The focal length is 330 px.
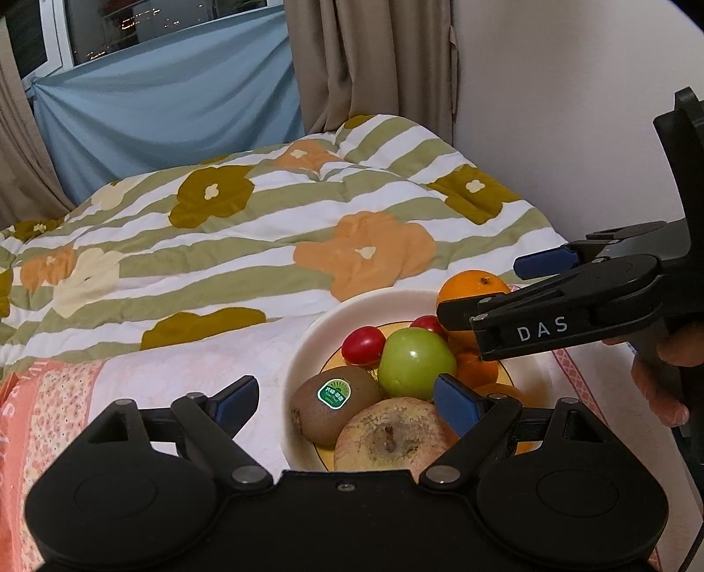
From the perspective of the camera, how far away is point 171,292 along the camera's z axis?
613 mm

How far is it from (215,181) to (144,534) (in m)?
0.911

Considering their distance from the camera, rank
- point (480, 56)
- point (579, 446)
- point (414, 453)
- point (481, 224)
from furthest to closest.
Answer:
point (480, 56)
point (481, 224)
point (414, 453)
point (579, 446)

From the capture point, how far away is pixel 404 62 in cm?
97.9

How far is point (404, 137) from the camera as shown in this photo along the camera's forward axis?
901 millimetres

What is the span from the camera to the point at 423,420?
0.536 ft

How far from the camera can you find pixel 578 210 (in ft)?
2.438

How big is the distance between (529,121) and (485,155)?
296mm

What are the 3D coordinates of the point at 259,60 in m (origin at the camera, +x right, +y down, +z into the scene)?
(-0.346, -0.970, 1.001)

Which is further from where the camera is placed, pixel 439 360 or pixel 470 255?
pixel 470 255

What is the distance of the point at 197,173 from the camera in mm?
840

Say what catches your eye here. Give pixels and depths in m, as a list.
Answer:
- brownish apple [387, 440]: 0.162 m
- white plate [317, 334]: 0.255 m
- stickered kiwi [334, 406]: 0.199 m
- wall [572, 131]: 0.652 m
- green apple [413, 362]: 0.209 m

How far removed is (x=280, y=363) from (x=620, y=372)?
31.4 cm

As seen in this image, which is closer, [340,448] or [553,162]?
[340,448]

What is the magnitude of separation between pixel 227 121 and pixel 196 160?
212 millimetres

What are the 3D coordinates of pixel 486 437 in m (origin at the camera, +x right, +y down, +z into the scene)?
(0.037, 0.034, 0.076)

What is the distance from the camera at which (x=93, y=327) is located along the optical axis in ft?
1.874

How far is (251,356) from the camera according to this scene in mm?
280
